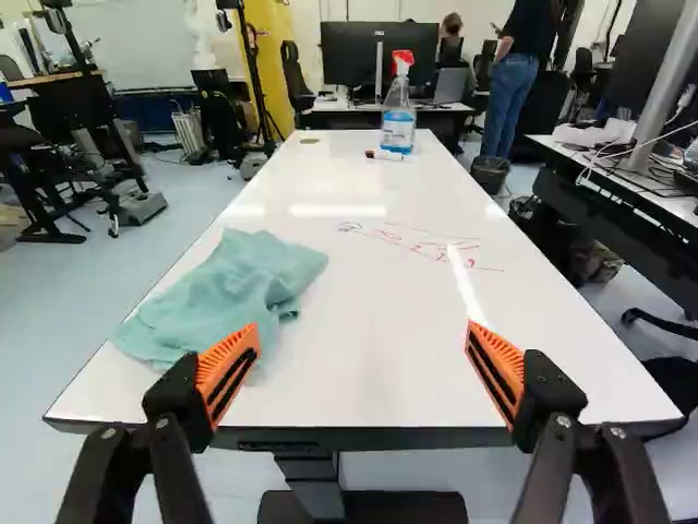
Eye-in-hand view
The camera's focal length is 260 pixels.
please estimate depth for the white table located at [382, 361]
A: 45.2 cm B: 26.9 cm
B

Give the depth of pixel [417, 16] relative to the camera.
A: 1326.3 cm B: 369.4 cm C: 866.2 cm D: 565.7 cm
B

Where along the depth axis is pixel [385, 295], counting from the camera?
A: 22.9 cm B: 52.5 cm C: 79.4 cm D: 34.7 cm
D

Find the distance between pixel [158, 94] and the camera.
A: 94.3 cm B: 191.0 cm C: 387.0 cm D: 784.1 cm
C

